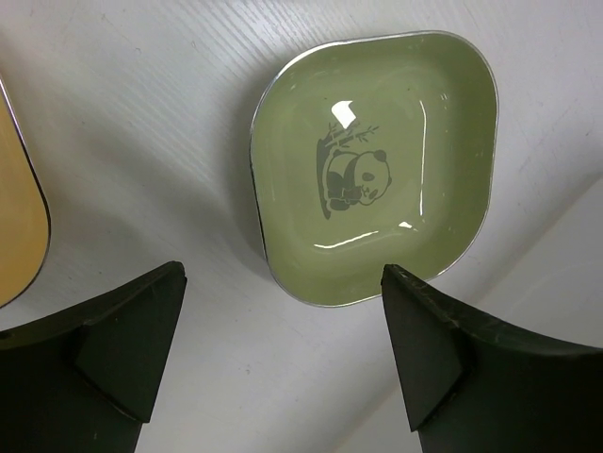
Prompt: In the direction the gripper is pointing, how far off is the green plate at pixel column 373, row 131?
A. 22 centimetres
B. 11 centimetres
Response: B.

Prompt: In the direction the gripper is pointing, how far off is the yellow plate at pixel column 24, row 209?
A. 2 centimetres
B. 4 centimetres
Response: B.

Prompt: Determine the left-right offset of the green plate at pixel column 373, row 131 from the fingertips.
A. 5 centimetres to the right
B. 5 centimetres to the left
Response: A.

Prompt: If the gripper were to line up with the yellow plate at pixel column 24, row 209, would it shift left or right?
A. right
B. left
Response: B.

